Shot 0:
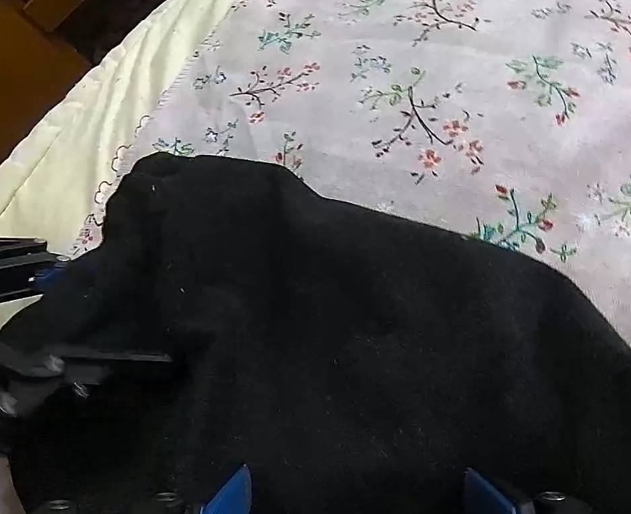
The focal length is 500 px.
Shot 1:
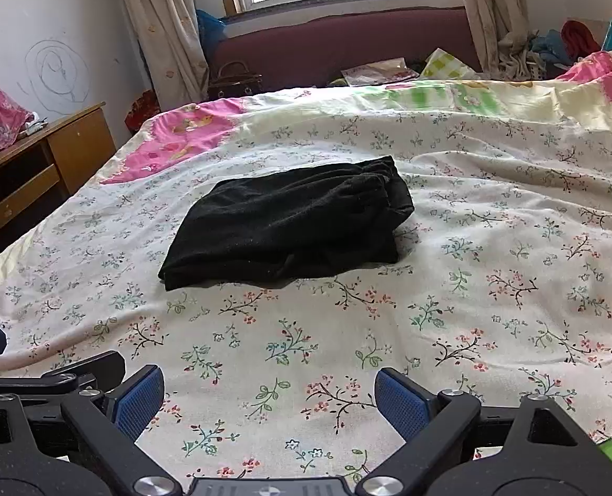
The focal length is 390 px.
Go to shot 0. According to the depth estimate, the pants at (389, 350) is 14.4 centimeters from the camera.
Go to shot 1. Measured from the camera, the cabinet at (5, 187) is 101.9 centimeters away.
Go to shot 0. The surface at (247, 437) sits 14.9 centimeters from the camera.
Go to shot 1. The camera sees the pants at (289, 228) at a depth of 37.3 centimeters.
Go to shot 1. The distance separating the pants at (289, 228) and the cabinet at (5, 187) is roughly 121.7 centimeters.
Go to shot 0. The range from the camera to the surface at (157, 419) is 16.2 centimeters.
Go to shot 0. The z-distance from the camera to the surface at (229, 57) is 29.9 centimeters.
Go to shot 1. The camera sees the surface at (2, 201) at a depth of 90.7 centimeters.
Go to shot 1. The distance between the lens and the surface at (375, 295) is 34.2 centimeters.
